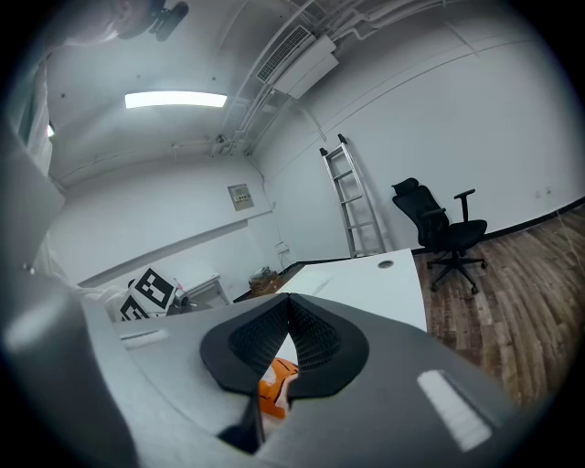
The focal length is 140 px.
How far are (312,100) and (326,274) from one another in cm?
237.3

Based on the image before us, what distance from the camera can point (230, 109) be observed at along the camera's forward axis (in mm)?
1471

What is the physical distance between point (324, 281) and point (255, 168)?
9.856 feet

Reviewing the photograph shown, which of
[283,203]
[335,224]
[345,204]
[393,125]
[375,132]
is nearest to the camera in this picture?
[393,125]

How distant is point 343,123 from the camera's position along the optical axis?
1.515m

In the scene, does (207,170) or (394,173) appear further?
(207,170)

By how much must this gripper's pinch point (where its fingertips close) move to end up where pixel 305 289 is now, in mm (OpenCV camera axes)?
(59, 209, 453)

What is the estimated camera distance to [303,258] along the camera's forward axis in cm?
285.5

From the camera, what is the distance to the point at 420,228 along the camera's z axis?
1.007m

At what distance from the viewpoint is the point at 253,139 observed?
2.526 metres

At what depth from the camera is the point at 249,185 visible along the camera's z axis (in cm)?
275.5

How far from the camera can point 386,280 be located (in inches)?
15.40

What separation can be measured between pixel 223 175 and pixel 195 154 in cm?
68.6

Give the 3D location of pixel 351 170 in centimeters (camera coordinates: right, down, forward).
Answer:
(70.9, -70.7, 154.8)

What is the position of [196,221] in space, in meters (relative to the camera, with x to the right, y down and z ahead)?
(-1.592, -0.104, 1.977)

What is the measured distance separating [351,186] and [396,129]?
0.899 meters

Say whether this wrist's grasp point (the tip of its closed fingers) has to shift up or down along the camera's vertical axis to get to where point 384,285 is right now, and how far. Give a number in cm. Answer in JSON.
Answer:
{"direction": "down", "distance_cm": 12.9}

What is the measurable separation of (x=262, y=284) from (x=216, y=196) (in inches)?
69.34

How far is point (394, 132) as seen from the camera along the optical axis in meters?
1.166

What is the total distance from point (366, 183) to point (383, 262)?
1446 millimetres

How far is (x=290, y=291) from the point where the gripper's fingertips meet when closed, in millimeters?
542

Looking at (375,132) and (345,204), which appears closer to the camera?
(375,132)

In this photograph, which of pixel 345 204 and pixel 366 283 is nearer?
pixel 366 283

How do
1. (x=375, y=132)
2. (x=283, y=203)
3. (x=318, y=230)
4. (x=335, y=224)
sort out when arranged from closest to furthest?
(x=375, y=132) < (x=335, y=224) < (x=318, y=230) < (x=283, y=203)

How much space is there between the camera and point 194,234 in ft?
6.325

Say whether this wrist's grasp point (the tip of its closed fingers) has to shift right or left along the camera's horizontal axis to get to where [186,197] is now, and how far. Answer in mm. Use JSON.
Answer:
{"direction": "left", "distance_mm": 1765}

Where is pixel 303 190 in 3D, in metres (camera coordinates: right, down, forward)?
(0.162, -0.647, 2.322)
